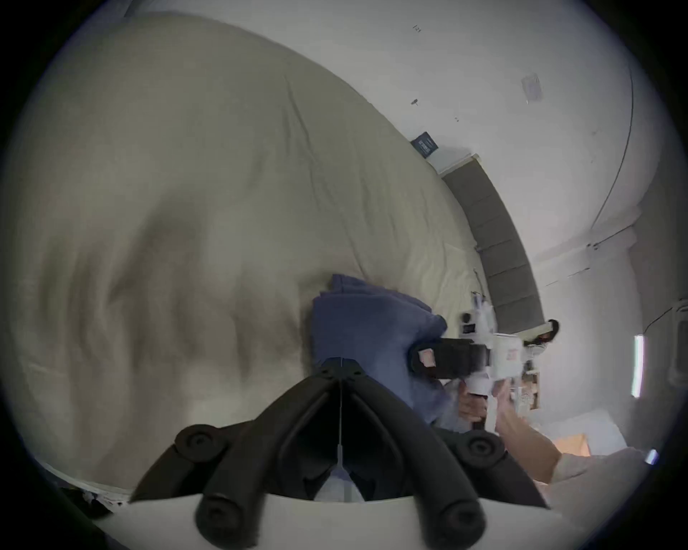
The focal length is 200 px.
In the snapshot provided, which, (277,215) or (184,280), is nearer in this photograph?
(184,280)

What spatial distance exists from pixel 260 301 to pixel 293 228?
75mm

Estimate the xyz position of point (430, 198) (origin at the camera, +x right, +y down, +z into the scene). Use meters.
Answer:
(0.299, -0.270, 0.637)

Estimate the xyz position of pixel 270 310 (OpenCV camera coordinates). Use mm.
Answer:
(-54, 25, 139)

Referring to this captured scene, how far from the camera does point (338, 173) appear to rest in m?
0.262

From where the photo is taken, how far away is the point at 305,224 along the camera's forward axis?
190 mm

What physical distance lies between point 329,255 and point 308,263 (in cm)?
2.9

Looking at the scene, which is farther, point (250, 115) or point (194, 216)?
point (250, 115)

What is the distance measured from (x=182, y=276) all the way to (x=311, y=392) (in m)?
0.103

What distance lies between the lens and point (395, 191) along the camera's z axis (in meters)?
0.401

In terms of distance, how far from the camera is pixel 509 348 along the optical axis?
0.707 ft

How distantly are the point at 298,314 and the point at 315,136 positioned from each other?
0.851 ft

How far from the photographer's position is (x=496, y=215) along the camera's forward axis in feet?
3.067

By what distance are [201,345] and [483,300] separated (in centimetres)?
103.6

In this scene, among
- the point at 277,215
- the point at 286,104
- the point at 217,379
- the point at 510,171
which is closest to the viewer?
the point at 217,379

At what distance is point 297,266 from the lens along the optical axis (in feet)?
0.553

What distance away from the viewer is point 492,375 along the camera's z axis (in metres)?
0.211

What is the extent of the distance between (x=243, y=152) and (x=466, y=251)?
0.911 m

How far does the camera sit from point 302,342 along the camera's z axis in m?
0.150

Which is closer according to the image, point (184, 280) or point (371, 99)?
point (184, 280)

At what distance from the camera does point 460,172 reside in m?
1.131

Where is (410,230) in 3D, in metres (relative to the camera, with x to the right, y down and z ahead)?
(0.132, -0.090, 0.385)

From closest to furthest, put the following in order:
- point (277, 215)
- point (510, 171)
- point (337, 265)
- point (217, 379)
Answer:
point (217, 379), point (277, 215), point (337, 265), point (510, 171)
